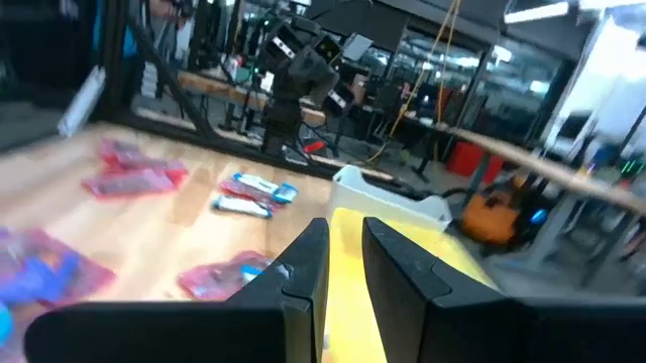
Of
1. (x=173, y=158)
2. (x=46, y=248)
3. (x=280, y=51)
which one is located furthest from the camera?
(x=173, y=158)

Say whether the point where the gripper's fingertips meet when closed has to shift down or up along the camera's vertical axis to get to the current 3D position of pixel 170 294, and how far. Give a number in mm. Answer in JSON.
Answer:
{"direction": "down", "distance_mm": 91}

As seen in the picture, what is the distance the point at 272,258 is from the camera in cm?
41.5

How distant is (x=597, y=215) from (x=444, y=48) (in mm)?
2807

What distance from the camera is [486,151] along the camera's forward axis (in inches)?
133.20

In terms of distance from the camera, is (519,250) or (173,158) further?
(519,250)

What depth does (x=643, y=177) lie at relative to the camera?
111.19 inches

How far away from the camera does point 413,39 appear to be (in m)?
4.49

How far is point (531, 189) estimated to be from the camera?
312.3cm

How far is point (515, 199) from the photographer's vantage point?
2.84 meters

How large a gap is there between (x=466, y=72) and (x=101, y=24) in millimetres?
4750

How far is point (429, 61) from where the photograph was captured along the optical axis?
4529mm

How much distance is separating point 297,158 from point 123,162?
14.03 inches

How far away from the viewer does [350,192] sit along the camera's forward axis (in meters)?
0.51

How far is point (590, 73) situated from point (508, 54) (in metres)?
1.04

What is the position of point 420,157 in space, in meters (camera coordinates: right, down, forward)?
(1.400, -0.309, 4.606)

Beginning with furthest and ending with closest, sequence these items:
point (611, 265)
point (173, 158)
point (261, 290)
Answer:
1. point (611, 265)
2. point (173, 158)
3. point (261, 290)

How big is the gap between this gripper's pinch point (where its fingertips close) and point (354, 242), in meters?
0.37

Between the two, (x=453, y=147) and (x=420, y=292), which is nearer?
(x=420, y=292)

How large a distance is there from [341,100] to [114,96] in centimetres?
47.3

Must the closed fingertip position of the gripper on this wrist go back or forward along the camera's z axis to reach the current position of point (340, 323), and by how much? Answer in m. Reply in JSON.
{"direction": "forward", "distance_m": 0.234}

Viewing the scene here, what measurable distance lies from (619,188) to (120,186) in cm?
364.1

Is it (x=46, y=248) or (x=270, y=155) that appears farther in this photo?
(x=270, y=155)

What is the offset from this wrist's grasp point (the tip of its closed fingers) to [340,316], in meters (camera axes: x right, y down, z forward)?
(0.012, 0.128, 0.244)

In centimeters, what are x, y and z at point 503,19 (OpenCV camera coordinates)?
(246.2, -215.6, 439.0)

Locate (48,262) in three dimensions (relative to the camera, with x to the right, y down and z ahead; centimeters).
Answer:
(-23.6, 7.2, 28.5)

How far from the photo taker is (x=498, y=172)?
145.41 inches
